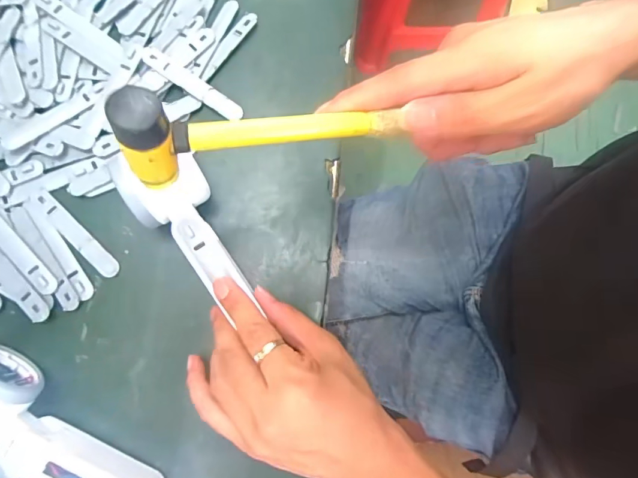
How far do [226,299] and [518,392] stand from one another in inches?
11.87

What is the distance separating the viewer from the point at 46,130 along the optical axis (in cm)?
34.2

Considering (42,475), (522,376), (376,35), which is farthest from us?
(376,35)

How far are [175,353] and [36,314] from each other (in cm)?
10.6

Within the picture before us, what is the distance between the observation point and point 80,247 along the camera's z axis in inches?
13.14

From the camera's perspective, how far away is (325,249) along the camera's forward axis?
34.4cm

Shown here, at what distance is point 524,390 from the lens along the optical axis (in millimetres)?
394

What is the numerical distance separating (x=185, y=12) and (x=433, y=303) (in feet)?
1.25

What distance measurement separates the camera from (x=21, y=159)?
339 mm

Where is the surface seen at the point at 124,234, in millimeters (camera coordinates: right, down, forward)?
(-157, -4, 340)

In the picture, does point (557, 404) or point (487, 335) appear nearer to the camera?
point (557, 404)

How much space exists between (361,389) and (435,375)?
18.3 centimetres

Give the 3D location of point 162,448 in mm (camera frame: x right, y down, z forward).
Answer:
(-115, 155, 311)

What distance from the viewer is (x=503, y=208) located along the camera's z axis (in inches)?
18.09

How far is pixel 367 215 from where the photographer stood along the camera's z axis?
463mm

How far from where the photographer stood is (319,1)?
1.274 feet

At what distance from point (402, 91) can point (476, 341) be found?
11.81 inches

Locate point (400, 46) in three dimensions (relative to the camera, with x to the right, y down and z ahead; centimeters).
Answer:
(20.4, -48.1, 105.3)

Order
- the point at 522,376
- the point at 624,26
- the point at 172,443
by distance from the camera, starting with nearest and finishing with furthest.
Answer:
1. the point at 624,26
2. the point at 172,443
3. the point at 522,376

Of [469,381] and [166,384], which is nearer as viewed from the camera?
[166,384]

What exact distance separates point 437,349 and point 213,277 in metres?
0.26

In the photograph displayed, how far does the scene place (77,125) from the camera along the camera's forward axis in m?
0.35

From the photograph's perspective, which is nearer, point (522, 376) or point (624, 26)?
point (624, 26)
